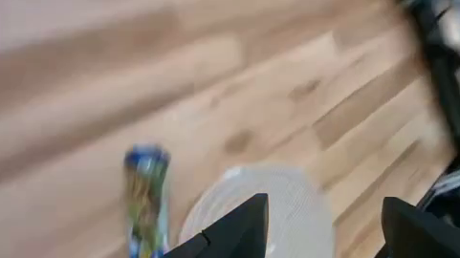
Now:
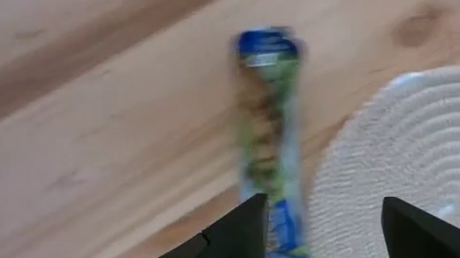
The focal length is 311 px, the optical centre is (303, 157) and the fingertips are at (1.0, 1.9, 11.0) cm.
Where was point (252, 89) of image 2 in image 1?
[137, 182]
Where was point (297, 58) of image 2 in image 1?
[166, 163]
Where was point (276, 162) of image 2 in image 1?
[154, 227]
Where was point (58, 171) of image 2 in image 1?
out of view
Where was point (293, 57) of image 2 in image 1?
[163, 162]
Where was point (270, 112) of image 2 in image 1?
[149, 195]
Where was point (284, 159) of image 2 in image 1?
[159, 225]
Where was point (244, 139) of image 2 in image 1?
[131, 214]
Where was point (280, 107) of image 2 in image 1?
[156, 192]
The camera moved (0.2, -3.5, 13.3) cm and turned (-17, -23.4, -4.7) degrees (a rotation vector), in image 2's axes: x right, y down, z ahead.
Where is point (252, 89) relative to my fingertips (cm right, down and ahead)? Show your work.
Match in image 1: (137, 182)
Lens distortion: small
With the camera's turn undone = (137, 182) rotated by (17, 23.4, 4.7) degrees = (278, 82)
Shift in x = 278 - 252 = 26 px
Pixels from centre = 278 - 303 = -25 px
Depth = (focal length * move right - pixels from centre * move ahead) / shift = (311 * 0.2 - (-25) * 13.3) / 26 = (62.2 - (-332.5)) / 26 = 394.7 / 26 = 15.2 cm
Right of the camera = (x - centre x) * depth / focal length = (252 - 303) * 15.2 / 311 = -2.5 cm
Down from the camera = (y - centre y) * depth / focal length = (89 - 157) * 15.2 / 311 = -3.3 cm
Offset = (right, down, depth) - fingertips = (-2.5, -3.3, 15.2) - (1.0, 1.9, 11.0) = (-3.5, -5.2, 4.2) cm
Between the fingers? no
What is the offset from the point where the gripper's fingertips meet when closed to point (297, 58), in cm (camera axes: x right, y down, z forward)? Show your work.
Match in image 1: (166, 163)
Lens distortion: small
With the camera's turn undone = (166, 163) rotated by (17, 23.4, 4.7) degrees = (303, 65)
Shift in y = 65 - 58 = 7 px, too small to triangulate
Depth by eye: about 16.7 cm
Right of the camera = (x - centre x) * depth / focal length = (297 - 303) * 16.7 / 311 = -0.3 cm
Down from the camera = (y - centre y) * depth / focal length = (58 - 157) * 16.7 / 311 = -5.3 cm
Offset = (right, down, depth) - fingertips = (-0.3, -5.3, 16.7) - (1.0, 1.9, 11.0) = (-1.3, -7.2, 5.7) cm
Between the fingers? no
